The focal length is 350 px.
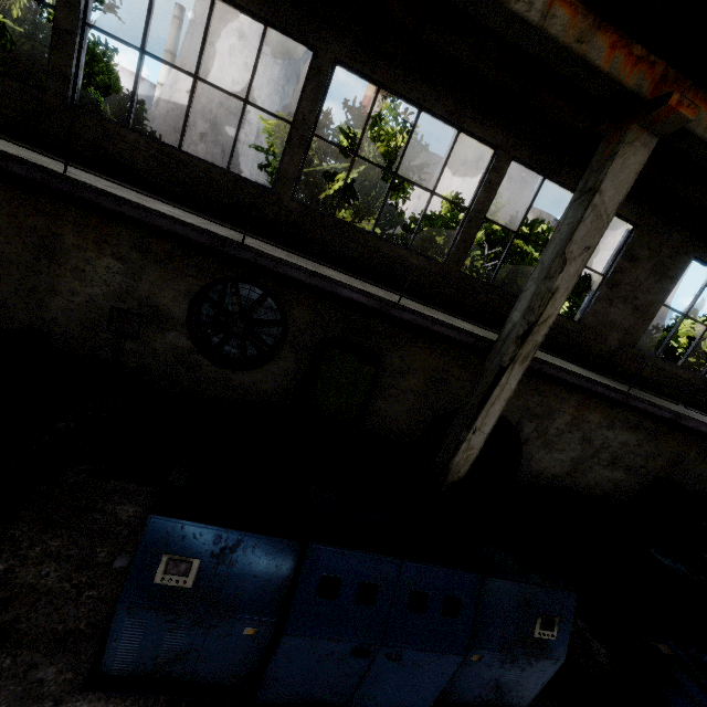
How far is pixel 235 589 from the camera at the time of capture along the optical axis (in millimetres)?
3391

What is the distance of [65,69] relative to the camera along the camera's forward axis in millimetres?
6121

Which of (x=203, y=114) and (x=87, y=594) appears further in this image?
(x=203, y=114)

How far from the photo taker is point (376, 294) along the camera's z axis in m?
5.70

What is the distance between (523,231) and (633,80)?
49.8 feet

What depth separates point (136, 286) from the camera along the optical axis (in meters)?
7.46

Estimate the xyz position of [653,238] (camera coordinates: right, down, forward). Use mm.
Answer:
(7351, -2829, 8664)

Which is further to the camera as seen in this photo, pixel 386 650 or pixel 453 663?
pixel 453 663

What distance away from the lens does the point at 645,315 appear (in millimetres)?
9383

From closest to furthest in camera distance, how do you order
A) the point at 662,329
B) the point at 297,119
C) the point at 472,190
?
1. the point at 297,119
2. the point at 662,329
3. the point at 472,190

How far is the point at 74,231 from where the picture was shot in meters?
6.96

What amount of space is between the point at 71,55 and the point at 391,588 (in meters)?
9.52

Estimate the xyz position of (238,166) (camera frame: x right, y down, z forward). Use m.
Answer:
(-20.37, -33.04, 62.38)

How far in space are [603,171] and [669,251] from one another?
5.75 meters

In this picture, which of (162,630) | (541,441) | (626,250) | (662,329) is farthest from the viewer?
(662,329)

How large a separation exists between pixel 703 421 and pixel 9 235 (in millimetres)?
14631

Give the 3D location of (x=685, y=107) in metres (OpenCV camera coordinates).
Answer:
(4.20, -3.11, 4.47)

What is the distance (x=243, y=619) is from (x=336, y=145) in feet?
25.4

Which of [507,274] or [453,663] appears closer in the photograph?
[453,663]

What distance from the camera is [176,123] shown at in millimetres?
59812

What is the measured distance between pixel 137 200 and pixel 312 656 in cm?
599

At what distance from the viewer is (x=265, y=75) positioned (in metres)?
61.8

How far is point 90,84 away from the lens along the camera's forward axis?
36.8ft
